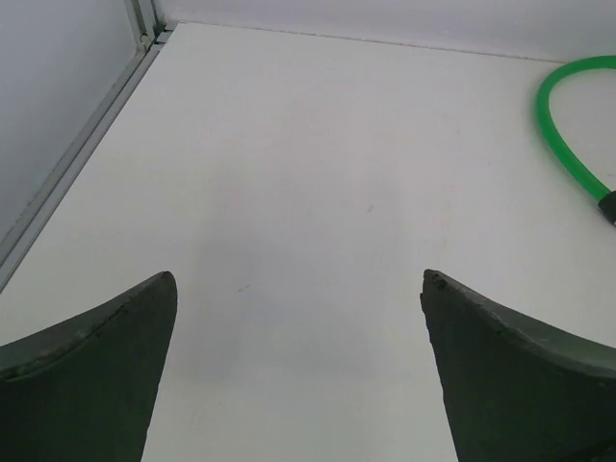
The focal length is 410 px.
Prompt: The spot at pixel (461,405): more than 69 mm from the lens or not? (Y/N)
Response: Y

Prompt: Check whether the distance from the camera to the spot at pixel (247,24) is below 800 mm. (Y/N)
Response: Y

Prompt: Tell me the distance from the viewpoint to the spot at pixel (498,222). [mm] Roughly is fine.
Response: around 330 mm

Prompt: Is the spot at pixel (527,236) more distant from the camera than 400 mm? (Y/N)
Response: N

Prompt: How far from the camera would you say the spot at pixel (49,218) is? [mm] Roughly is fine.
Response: around 338 mm

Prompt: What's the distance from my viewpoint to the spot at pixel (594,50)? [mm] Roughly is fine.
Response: around 474 mm

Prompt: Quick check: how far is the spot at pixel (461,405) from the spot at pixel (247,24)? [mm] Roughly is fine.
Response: around 507 mm

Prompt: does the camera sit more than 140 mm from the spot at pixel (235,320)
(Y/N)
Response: Y

